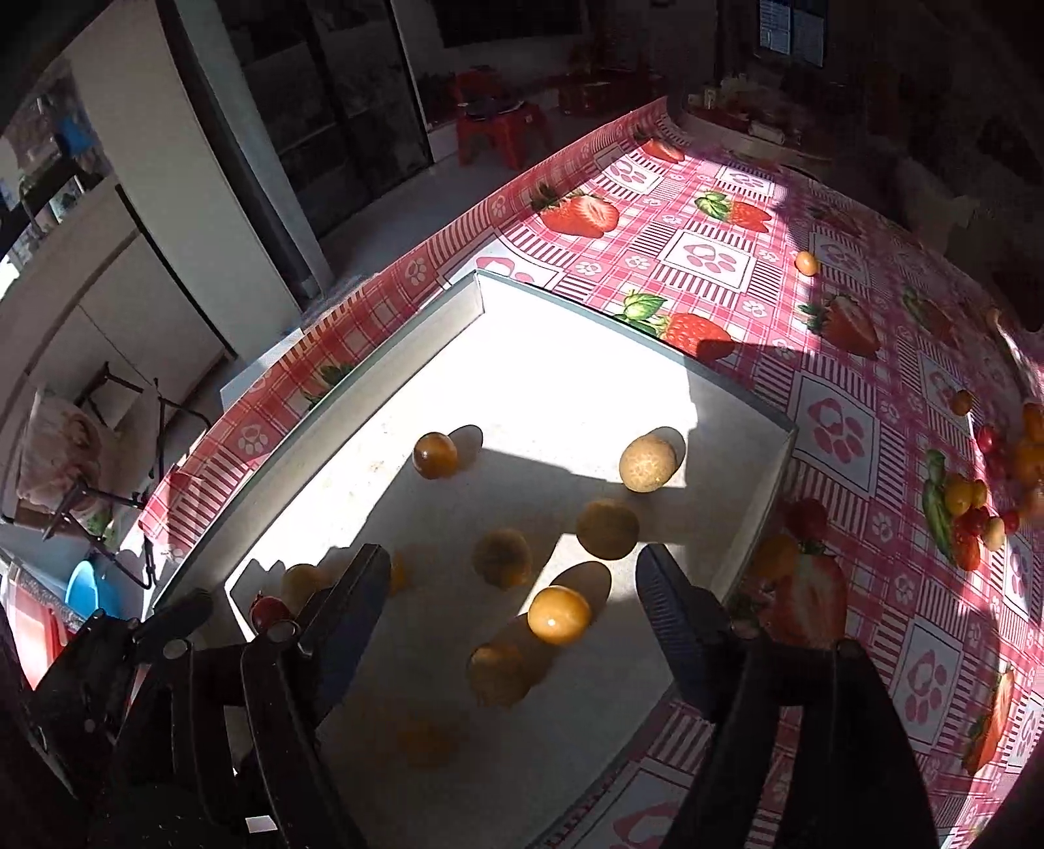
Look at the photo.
(1) The brown longan: how wide?
Solution: 0.024 metres.
(2) Estimate the real-world distance between the orange fruit located at (559, 614) and the tray located at (780, 458).
Solution: 0.125 metres.
